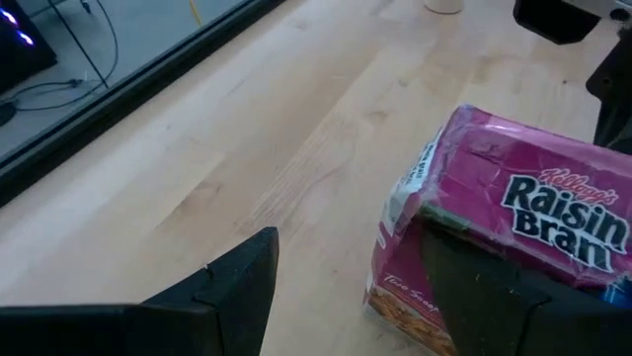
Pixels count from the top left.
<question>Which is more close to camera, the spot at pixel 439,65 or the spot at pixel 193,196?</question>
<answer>the spot at pixel 193,196</answer>
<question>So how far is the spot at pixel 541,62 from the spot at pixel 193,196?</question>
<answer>around 34.8 cm</answer>
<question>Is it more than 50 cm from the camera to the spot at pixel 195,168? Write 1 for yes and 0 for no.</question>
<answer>0</answer>
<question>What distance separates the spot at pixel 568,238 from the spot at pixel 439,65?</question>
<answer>around 28.1 cm</answer>
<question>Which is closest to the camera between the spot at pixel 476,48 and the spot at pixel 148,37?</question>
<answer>the spot at pixel 476,48</answer>
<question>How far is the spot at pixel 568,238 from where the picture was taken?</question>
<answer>around 7.4 cm</answer>
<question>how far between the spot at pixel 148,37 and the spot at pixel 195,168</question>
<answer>around 243.4 cm</answer>
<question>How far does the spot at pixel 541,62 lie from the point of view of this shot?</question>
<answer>around 31.5 cm</answer>
